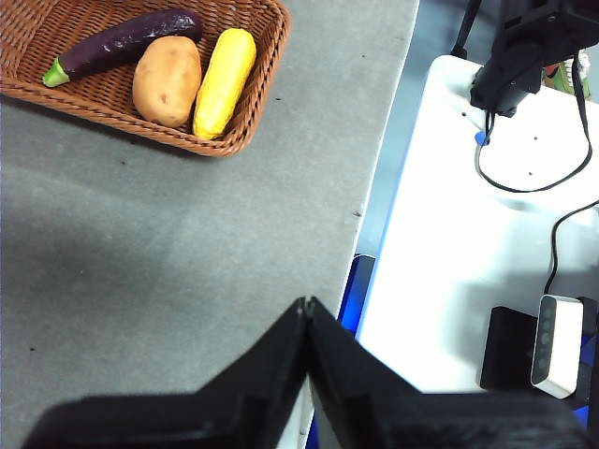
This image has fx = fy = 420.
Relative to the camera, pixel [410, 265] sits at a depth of 19.0 inches.
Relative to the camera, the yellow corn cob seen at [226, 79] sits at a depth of 16.5 inches.
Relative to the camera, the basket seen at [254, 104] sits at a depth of 16.1 inches.
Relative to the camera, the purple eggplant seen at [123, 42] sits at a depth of 16.9 inches.
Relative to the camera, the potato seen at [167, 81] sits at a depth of 15.9 inches.
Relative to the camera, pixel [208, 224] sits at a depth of 17.0 inches.
